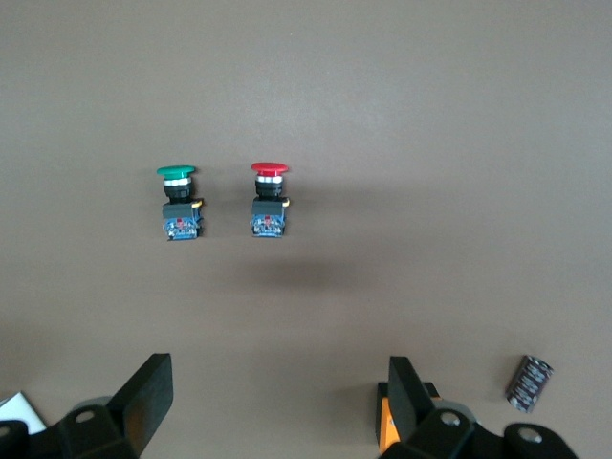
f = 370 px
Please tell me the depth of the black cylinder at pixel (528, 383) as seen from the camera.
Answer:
44.3 cm
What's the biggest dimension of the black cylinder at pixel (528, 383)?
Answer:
6.6 cm
